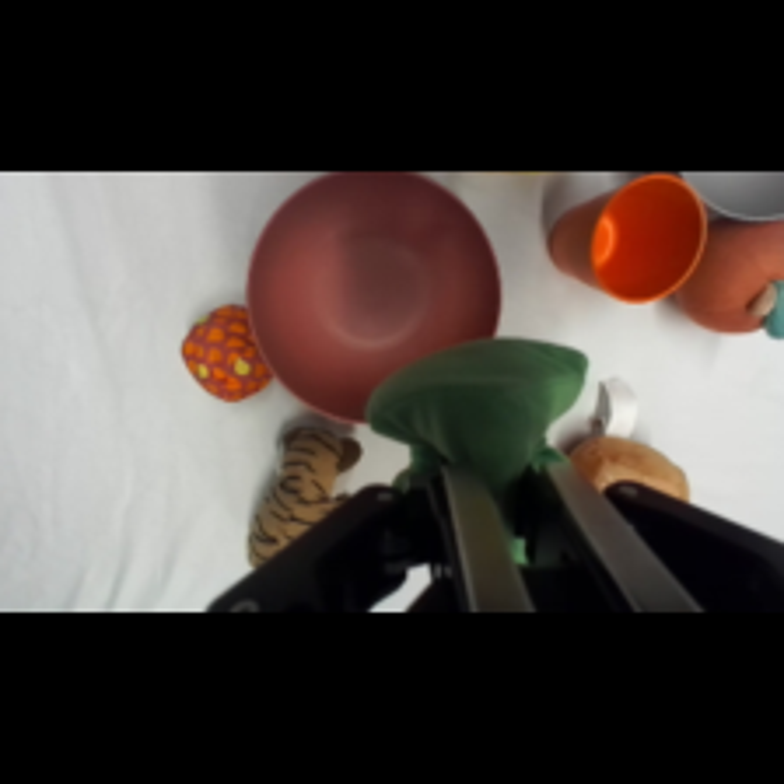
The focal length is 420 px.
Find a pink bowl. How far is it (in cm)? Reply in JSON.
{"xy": [372, 281], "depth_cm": 34.1}
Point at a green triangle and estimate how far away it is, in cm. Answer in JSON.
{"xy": [481, 400], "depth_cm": 12.6}
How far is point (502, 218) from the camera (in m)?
0.339
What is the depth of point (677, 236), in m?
0.298
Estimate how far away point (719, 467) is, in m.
0.440
